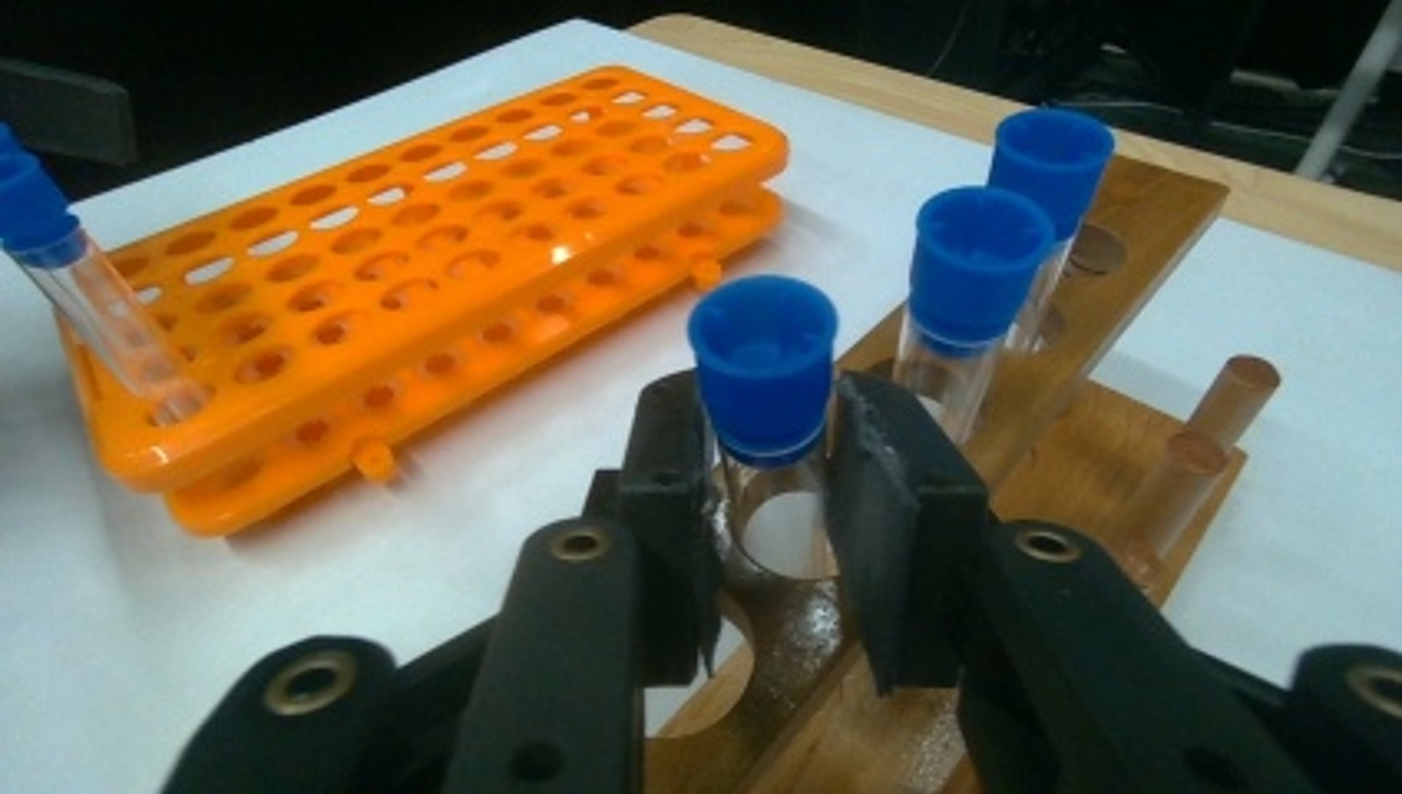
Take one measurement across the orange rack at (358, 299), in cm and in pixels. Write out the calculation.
Physical size ≈ 23.5 cm
Opposite edges: (90, 426), (786, 161)
Size in pixels = √((786 - 90)² + (426 - 161)²) = 745 px
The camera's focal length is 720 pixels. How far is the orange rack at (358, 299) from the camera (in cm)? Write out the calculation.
Distance = focal length · physical size / size in pixels = 720 · 23.5 / 745 = 22.7 cm
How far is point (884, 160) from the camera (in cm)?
35.5
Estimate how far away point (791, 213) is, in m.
0.327
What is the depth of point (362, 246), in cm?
25.7
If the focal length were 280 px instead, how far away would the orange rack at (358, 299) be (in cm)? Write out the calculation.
Distance = focal length · physical size / size in pixels = 280 · 23.5 / 745 = 8.8 cm
